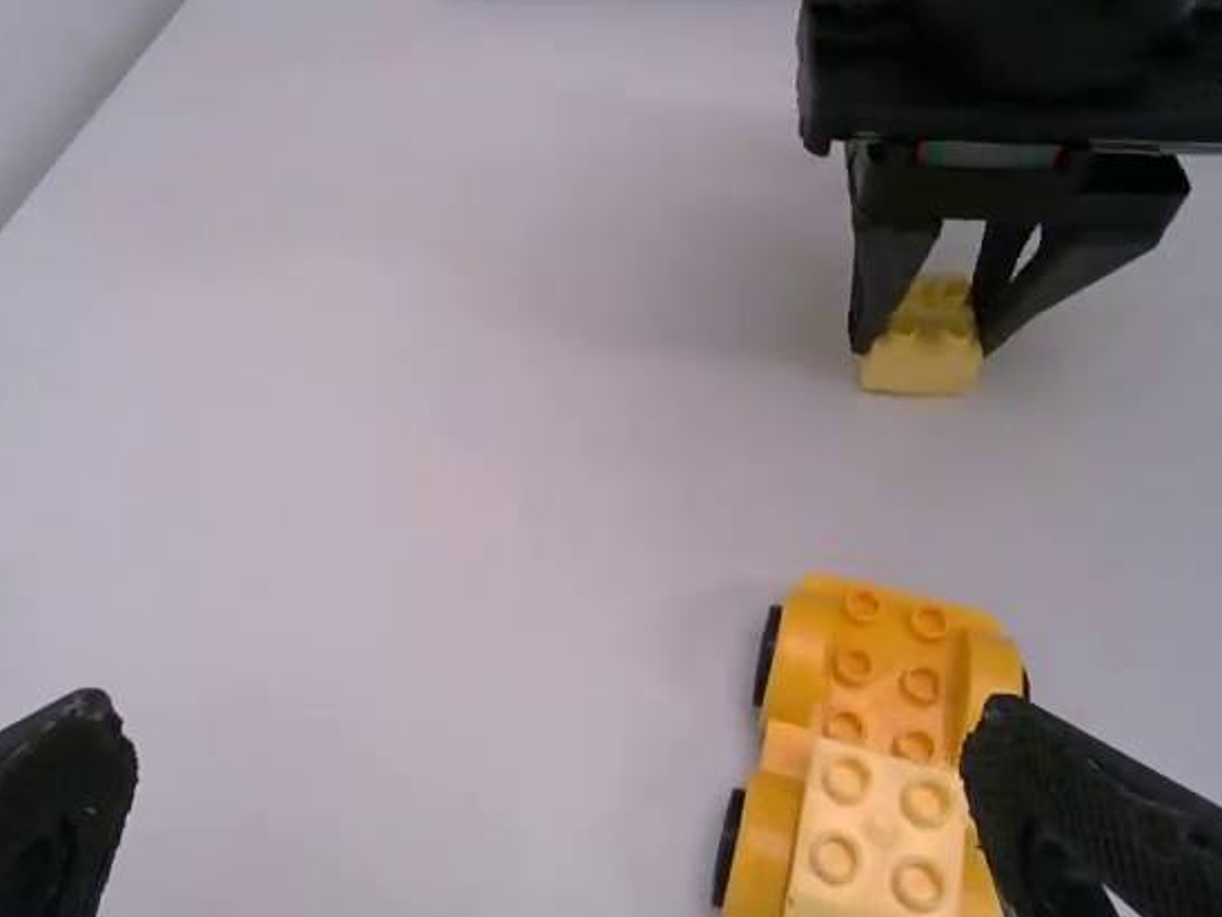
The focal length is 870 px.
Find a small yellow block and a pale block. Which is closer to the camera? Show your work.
Small yellow block: pixel (920, 361), depth ≈ 26.5 cm
Pale block: pixel (875, 864), depth ≈ 17.3 cm
Compare the depths: 17.3 < 26.5
Answer: pale block
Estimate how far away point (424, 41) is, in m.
0.432
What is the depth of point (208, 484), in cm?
29.7
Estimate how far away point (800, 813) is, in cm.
18.1
